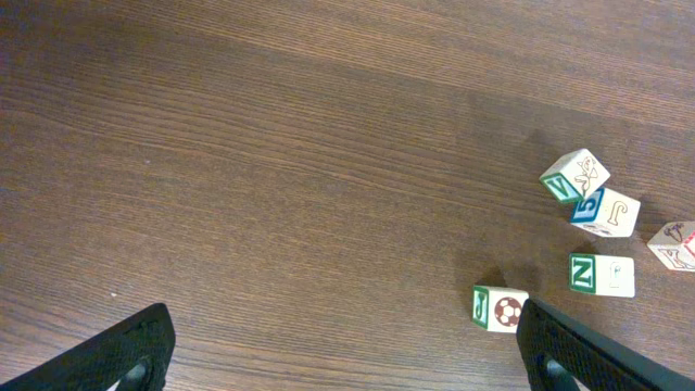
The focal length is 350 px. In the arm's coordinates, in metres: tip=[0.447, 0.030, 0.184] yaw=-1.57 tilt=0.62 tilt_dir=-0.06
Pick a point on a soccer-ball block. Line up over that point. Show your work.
Soccer-ball block: at (497, 302)
Spot straight below the gripper: (336, 277)
Error right in the image ≈ 0.120 m
Error up in the image ≈ -0.015 m
Image right, in the arm's axes = (cos(yaw), sin(yaw)) = (cos(-1.57), sin(-1.57)) = (0.001, -1.000)
Image up, in the arm's axes = (-sin(yaw), cos(yaw)) = (1.000, 0.001)
Move = error right × image right + error up × image up = 0.120 × (0.001, -1.000) + (-0.015) × (1.000, 0.001) = (-0.015, -0.120) m
Goal = tip + move = (0.447, 0.030) + (-0.015, -0.120) = (0.432, -0.090) m
Distance to move = √((-0.015)² + (-0.120)²) = 0.121 m
Lined up before moving (within 0.02 m)? 0.121 ≥ 0.02, so no
